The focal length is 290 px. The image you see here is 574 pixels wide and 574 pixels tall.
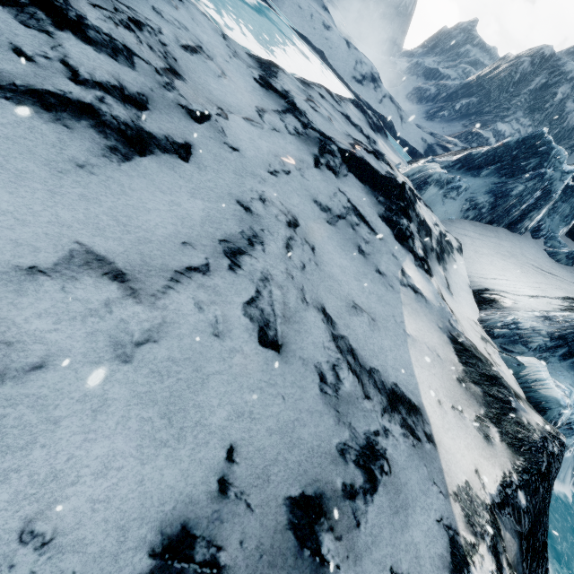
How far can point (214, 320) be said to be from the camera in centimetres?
380

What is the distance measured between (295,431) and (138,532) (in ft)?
5.92

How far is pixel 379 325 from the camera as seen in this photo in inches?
262

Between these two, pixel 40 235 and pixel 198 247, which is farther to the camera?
pixel 198 247

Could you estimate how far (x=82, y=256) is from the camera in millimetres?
3291

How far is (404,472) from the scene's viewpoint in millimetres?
3994

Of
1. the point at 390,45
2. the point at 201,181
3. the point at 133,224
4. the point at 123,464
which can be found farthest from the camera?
the point at 390,45

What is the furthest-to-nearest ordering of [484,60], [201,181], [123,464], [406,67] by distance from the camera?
1. [484,60]
2. [406,67]
3. [201,181]
4. [123,464]

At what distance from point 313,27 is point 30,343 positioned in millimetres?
43249

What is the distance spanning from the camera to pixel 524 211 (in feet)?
62.5

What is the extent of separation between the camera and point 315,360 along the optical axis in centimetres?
440

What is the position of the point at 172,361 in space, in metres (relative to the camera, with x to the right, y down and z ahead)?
(-1.28, 0.84, 3.21)

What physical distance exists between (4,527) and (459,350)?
909 cm

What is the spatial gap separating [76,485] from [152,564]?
34.1 inches

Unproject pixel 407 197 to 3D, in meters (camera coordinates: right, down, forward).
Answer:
(4.94, -3.65, 11.75)

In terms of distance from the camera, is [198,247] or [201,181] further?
[201,181]

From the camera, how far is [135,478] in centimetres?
251

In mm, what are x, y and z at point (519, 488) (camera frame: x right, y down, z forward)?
(4517, 3908, 5570)

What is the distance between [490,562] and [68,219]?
6.99m

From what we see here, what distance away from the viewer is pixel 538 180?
60.3 feet

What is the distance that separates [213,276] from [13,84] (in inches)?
142

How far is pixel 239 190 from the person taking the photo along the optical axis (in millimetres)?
6055
